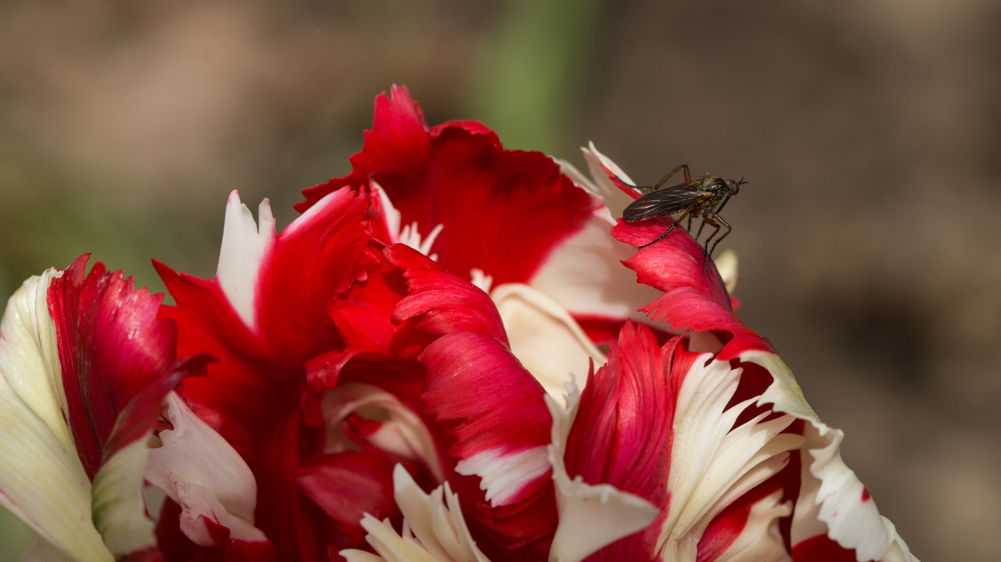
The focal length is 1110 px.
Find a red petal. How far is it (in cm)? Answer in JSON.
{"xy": [467, 191], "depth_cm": 9.9}
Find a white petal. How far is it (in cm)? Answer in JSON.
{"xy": [202, 476], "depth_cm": 8.5}
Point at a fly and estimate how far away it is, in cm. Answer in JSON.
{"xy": [685, 204], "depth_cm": 10.5}
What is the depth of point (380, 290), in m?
0.087
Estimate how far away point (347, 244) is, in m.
0.087
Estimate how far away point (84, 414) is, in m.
0.083
